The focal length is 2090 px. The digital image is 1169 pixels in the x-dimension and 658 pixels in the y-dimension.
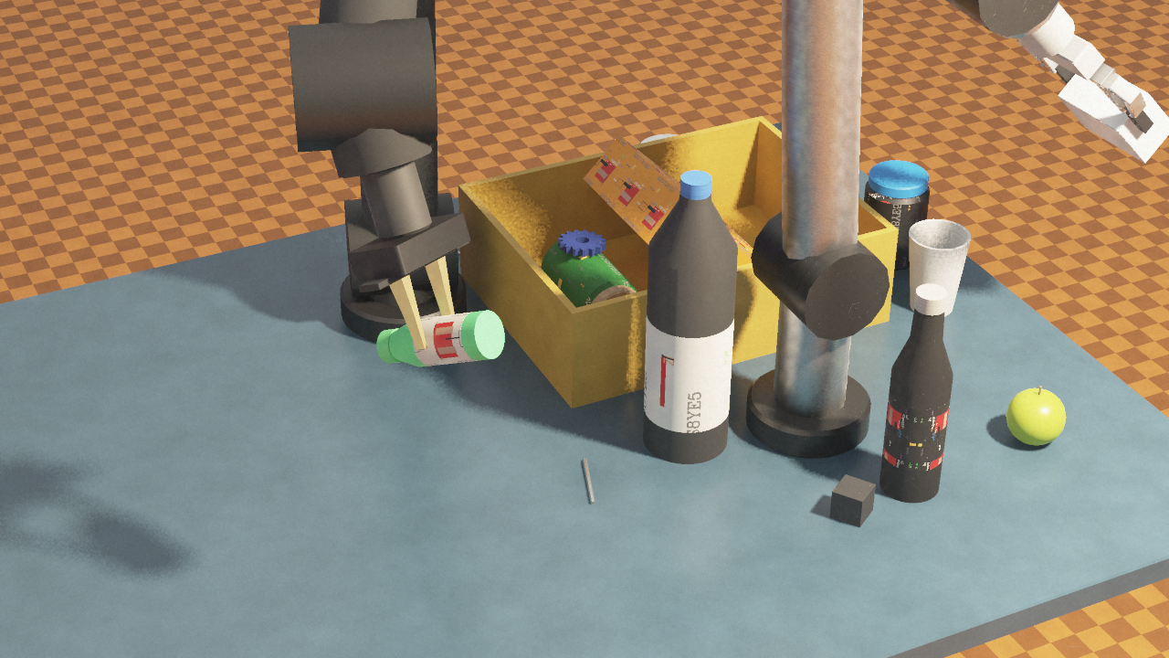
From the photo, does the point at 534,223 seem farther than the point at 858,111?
Yes

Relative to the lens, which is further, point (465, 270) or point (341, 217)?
point (341, 217)

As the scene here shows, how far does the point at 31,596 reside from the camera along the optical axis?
77.29 inches

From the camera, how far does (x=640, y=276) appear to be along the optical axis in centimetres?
244.3

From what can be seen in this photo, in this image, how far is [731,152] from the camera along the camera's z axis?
252.8cm

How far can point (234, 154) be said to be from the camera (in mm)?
4095

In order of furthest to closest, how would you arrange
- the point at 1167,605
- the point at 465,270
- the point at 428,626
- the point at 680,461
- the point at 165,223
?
the point at 165,223
the point at 1167,605
the point at 465,270
the point at 680,461
the point at 428,626

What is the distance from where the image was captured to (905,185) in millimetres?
2407

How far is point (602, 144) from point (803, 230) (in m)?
2.13

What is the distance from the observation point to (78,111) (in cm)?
424.1

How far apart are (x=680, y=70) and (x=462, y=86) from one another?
0.47 metres

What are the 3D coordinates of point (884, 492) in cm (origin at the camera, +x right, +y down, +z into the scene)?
(30.3, 16.4, 210.6)

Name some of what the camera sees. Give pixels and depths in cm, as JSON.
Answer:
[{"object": "gear", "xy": [582, 243], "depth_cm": 234.7}, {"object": "block", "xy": [852, 501], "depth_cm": 204.7}]

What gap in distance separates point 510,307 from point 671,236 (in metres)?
0.35

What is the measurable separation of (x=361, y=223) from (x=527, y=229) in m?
0.25

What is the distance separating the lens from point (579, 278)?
7.619 feet

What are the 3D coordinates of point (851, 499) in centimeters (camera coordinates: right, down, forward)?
(26.2, 16.7, 204.7)

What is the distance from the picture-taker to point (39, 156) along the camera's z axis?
4.08 meters
